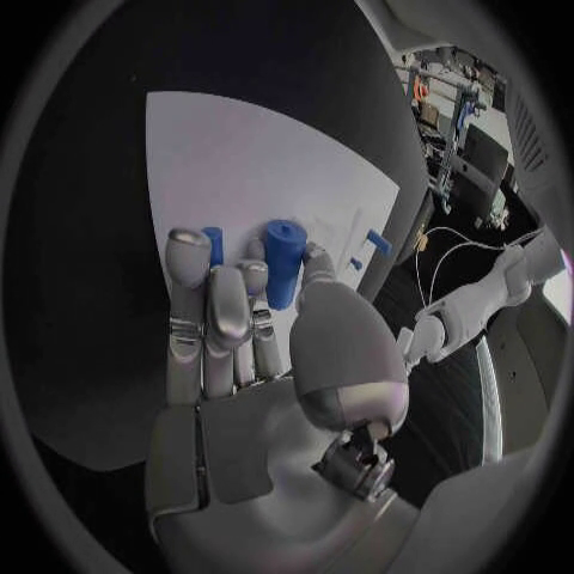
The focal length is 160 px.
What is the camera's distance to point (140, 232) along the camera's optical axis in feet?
0.240

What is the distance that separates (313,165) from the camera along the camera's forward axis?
124 millimetres

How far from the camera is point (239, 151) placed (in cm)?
8.7

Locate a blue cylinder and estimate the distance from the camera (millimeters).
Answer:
(284, 262), 120 millimeters

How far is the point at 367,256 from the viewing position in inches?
12.37

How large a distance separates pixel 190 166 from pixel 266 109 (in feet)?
0.185

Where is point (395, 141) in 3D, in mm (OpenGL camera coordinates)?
(177, 181, -176)

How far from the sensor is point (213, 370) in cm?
8.2

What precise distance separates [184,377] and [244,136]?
0.118 metres

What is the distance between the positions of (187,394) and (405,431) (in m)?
1.265

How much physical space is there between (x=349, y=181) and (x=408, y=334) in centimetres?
31.3

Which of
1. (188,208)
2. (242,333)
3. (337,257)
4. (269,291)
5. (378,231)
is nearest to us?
(242,333)

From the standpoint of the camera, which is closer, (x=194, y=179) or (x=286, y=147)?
(x=194, y=179)

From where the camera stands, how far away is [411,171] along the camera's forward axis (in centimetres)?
27.1

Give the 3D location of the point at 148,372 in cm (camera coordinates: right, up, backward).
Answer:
(-13.6, -7.1, -12.2)

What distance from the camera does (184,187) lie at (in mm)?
78

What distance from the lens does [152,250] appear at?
0.273 feet

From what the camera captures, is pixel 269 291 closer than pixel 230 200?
No
